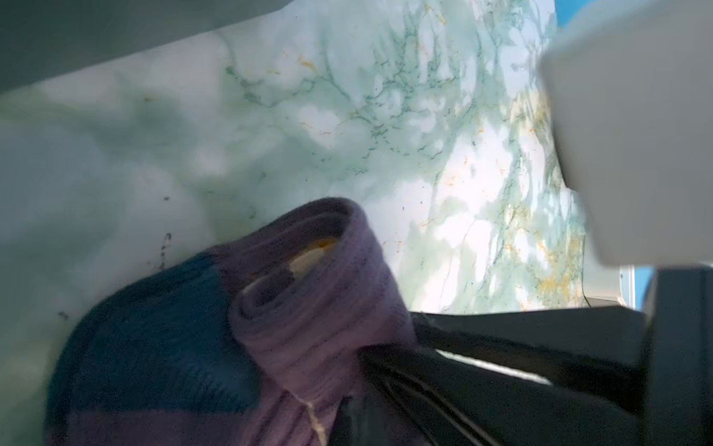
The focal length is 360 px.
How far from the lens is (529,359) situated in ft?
0.305

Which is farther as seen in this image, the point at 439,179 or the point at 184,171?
the point at 439,179

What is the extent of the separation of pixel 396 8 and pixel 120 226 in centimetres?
17.4

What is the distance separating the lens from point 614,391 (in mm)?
84

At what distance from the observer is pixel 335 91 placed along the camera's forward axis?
0.519 feet

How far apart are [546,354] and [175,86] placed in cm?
12.5

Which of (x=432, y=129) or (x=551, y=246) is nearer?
(x=432, y=129)

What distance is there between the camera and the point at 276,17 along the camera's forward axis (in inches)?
5.39

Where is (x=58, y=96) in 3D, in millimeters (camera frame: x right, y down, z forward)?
(-75, -30, 88)

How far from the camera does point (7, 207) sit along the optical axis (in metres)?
0.081

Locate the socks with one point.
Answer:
[309, 301]

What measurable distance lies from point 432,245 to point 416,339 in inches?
3.83

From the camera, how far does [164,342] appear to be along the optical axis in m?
0.095

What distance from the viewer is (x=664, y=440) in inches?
2.51

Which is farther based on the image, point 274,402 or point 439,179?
point 439,179

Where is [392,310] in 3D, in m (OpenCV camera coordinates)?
(0.012, 0.025, 0.112)

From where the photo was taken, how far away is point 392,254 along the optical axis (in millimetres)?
182

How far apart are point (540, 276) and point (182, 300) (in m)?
0.331
